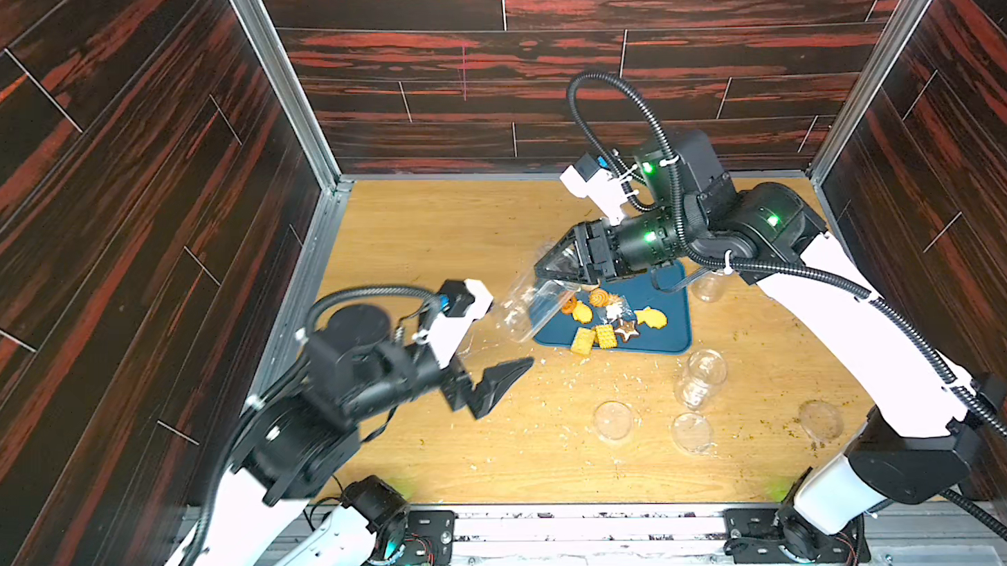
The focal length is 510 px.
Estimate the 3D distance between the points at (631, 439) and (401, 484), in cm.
37.8
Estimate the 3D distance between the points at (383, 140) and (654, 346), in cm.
75.0
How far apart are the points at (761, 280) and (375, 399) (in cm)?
38.6
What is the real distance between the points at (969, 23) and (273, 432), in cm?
110.1
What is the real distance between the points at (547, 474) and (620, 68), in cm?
75.7
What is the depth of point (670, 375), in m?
0.908
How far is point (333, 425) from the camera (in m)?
0.485
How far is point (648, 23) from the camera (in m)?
0.933
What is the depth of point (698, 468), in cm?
81.7
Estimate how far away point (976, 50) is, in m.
0.788
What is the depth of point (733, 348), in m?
0.938
